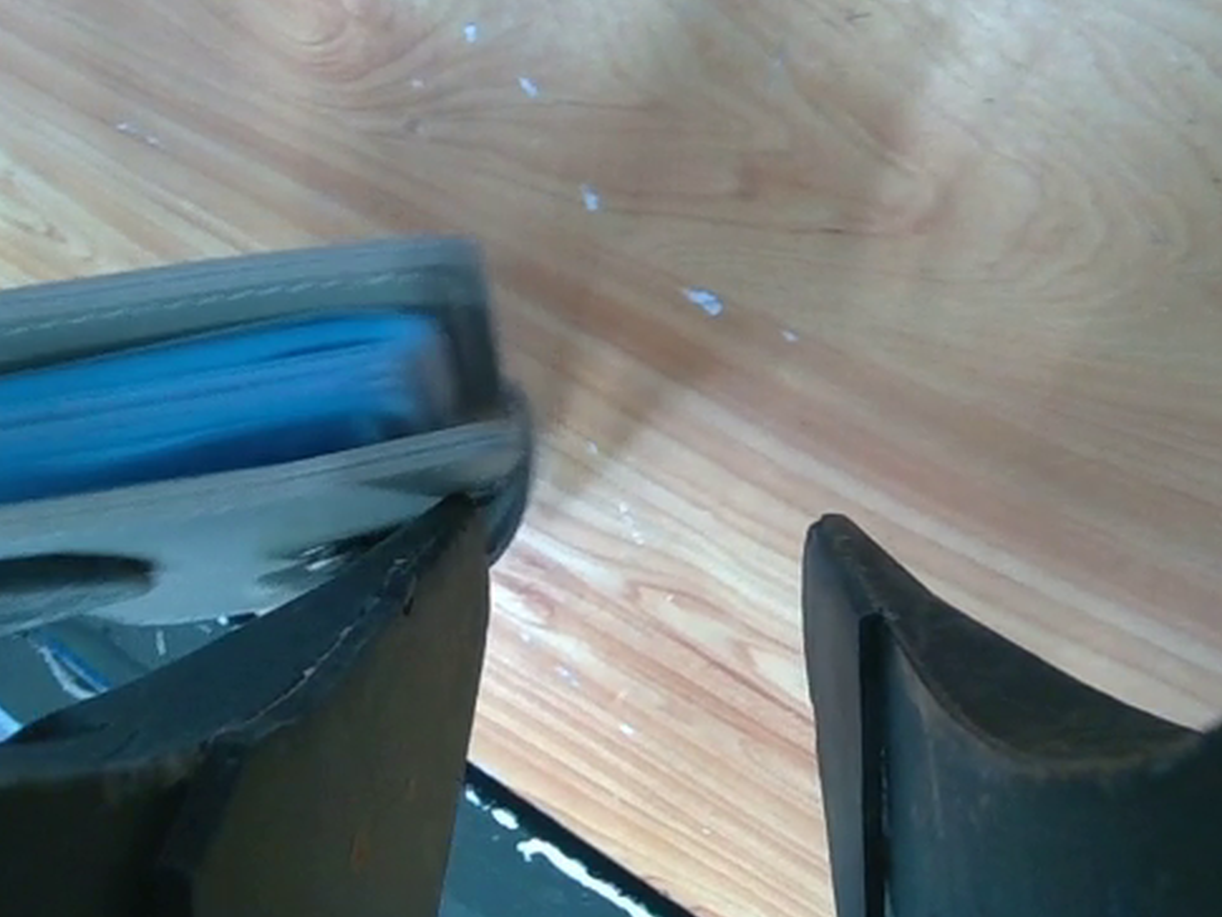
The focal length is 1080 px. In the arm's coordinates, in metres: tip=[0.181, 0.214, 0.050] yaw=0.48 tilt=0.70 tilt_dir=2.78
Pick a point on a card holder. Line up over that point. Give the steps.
Card holder: pixel (99, 419)
Where the gripper would land: (767, 428)
Error right in the picture ≈ -0.029 m
Error up in the picture ≈ 0.030 m
Picture right, in the arm's axes = (cos(yaw), sin(yaw)) = (cos(0.48), sin(0.48)) = (0.887, 0.462)
Picture up, in the arm's axes = (-sin(yaw), cos(yaw)) = (-0.462, 0.887)
Move = error right · picture right + error up · picture up = -0.029 · (0.887, 0.462) + 0.030 · (-0.462, 0.887) = (-0.040, 0.013) m
Goal = tip + move = (0.181, 0.214) + (-0.040, 0.013) = (0.141, 0.227) m
Length of the move = √((-0.040)² + 0.013²) = 0.042 m
Lined up before moving (within 0.02 m)? 0.042 ≥ 0.02, so no
